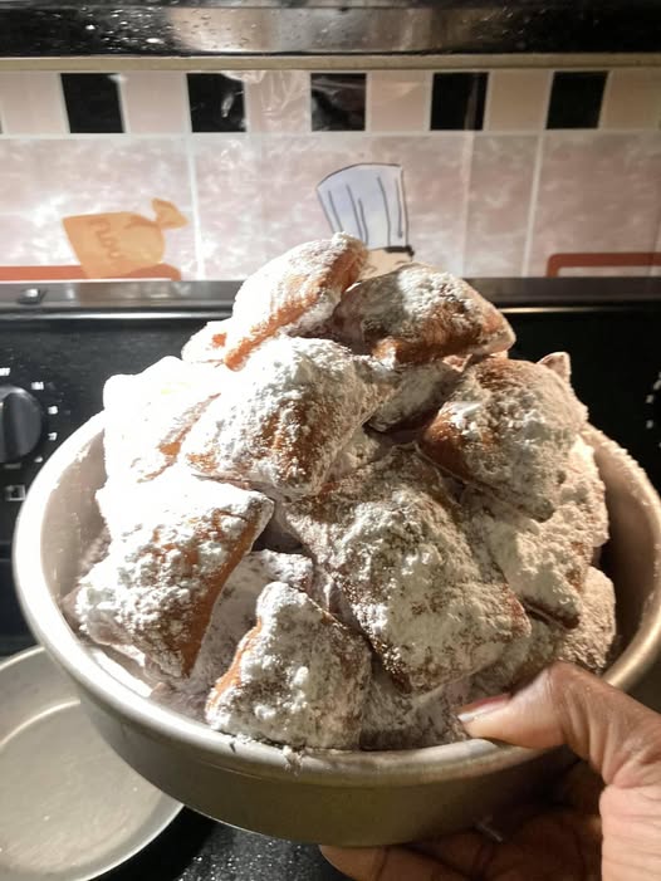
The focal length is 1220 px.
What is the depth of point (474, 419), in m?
0.440
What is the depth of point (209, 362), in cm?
50.2
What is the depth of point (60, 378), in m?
0.576
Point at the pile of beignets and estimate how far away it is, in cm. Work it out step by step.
Pixel: (347, 509)
Endpoints: (83, 573), (596, 468)
Apparent size = √((596 - 83)² + (573 - 468)²) = 524 px
Actual size ≈ 18.7 cm
Distance = focal length × actual size / apparent size = 1220 × 18.7 / 524 = 43.5 cm
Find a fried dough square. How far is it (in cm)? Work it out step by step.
Pixel: (410, 571)
Endpoints: (339, 480), (480, 666)
Apparent size = √((480 - 339)² + (666 - 480)²) = 233 px
Actual size ≈ 8.1 cm
Distance = focal length × actual size / apparent size = 1220 × 8.1 / 233 = 42.4 cm
